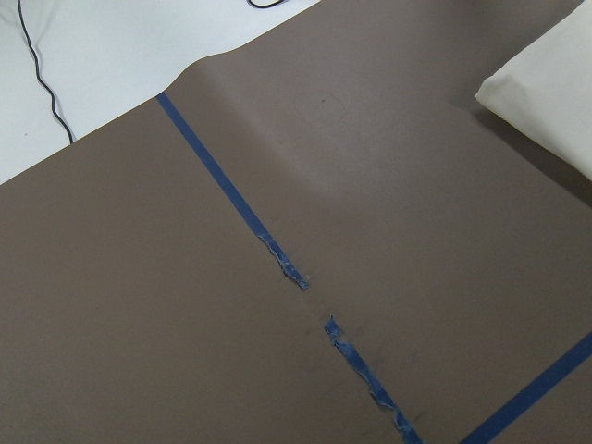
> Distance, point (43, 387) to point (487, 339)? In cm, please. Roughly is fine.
Best guess: 32cm.
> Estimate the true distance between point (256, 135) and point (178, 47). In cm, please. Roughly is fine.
31cm or so.
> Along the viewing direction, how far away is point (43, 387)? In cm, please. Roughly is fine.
Maybe 32cm.
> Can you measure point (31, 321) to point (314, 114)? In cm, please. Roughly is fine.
My estimate is 29cm.
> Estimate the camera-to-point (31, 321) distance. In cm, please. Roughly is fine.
It's roughly 34cm from the lens.
